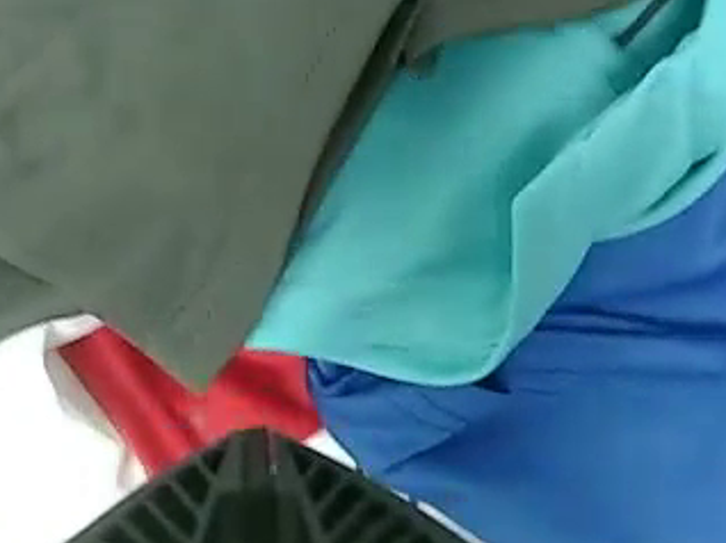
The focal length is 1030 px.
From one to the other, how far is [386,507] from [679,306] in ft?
0.628

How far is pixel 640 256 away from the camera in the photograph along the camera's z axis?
26.7 centimetres

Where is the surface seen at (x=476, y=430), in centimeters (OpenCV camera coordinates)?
(3.0, 4.3, 27.6)

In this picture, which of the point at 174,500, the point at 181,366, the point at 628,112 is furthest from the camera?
the point at 181,366

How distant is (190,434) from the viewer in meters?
0.275

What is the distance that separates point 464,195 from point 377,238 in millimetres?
22

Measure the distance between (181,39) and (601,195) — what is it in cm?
10.3

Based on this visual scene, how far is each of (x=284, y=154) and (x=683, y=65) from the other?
88 mm

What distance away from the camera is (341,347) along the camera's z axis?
24.8 centimetres

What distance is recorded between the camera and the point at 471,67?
240 millimetres

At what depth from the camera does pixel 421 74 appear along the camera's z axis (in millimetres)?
237

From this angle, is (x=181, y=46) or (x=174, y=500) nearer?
(x=174, y=500)

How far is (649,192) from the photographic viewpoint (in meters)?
0.238

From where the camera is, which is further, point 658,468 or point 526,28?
point 658,468

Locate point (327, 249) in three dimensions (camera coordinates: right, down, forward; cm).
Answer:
(-0.8, -0.5, 23.9)

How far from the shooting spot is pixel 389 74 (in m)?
0.229

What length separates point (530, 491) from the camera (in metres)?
0.275

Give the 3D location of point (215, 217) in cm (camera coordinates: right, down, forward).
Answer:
(-3.4, -1.3, 24.0)

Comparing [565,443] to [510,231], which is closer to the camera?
[510,231]

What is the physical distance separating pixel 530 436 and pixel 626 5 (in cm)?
11.3

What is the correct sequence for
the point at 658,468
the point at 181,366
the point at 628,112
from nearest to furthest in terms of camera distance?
the point at 628,112 → the point at 181,366 → the point at 658,468

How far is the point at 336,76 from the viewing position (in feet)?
0.733

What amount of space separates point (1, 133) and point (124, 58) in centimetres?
3.9
